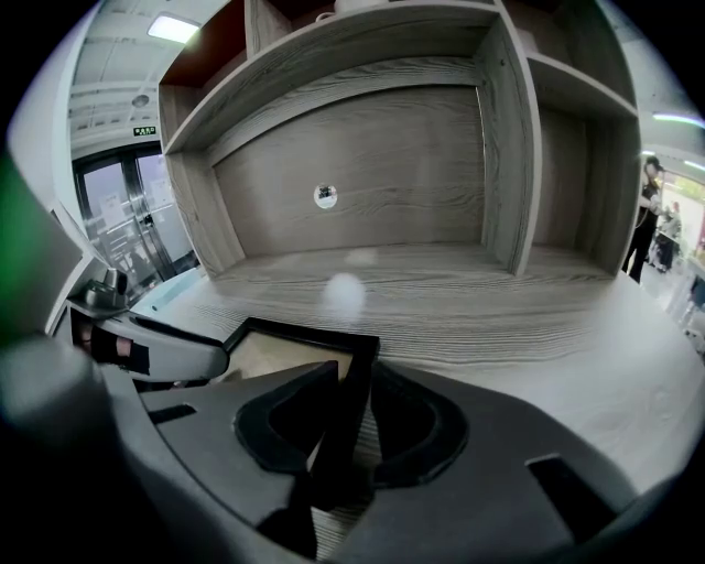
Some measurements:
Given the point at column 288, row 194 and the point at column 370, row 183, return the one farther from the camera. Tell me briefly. I'd go with the point at column 288, row 194.
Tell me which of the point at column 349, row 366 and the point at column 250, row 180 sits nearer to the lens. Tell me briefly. The point at column 349, row 366 is nearer the lens.
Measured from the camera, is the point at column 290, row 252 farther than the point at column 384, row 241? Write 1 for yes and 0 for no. 1
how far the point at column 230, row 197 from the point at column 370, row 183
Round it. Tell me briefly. 37 cm or so.
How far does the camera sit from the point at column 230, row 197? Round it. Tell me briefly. The point at column 230, row 197 sits about 36 cm away.
